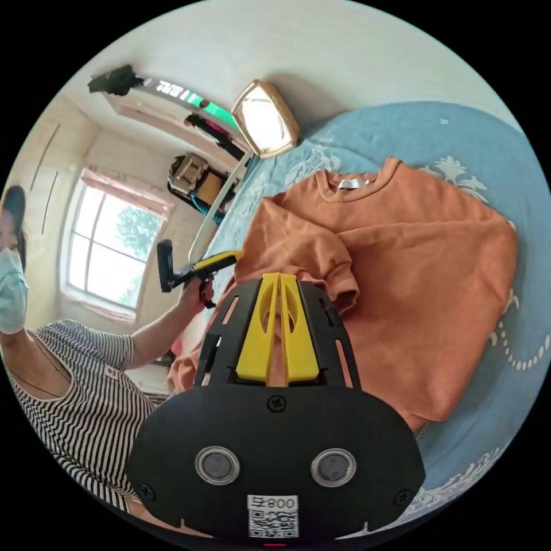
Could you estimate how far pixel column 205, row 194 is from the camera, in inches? 73.8 inches
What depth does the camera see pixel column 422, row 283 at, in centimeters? 14.6 centimeters
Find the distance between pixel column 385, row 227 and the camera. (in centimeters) 19.1 centimeters
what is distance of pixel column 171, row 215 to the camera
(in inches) 87.8 inches
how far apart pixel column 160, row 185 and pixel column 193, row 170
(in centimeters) 98.4 centimeters
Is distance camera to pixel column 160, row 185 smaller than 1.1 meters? no
